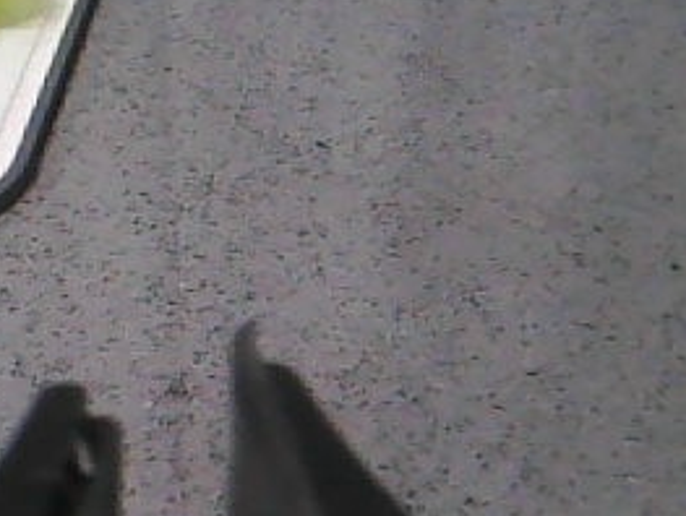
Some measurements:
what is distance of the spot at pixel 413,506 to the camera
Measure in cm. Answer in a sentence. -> Relative to the camera, the spot at pixel 413,506 sits at a depth of 35.6 centimeters.
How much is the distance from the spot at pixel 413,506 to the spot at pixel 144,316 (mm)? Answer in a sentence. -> The actual distance between the spot at pixel 413,506 and the spot at pixel 144,316 is close to 103 millimeters.
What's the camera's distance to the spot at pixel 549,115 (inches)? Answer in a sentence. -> The range from the camera to the spot at pixel 549,115 is 19.8 inches.
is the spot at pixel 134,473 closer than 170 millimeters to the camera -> no
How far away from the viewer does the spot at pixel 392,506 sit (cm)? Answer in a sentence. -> Looking through the camera, the spot at pixel 392,506 is about 9.2 centimeters away.
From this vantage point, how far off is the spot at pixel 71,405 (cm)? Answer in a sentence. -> Relative to the camera, the spot at pixel 71,405 sits at a depth of 10.5 centimeters.
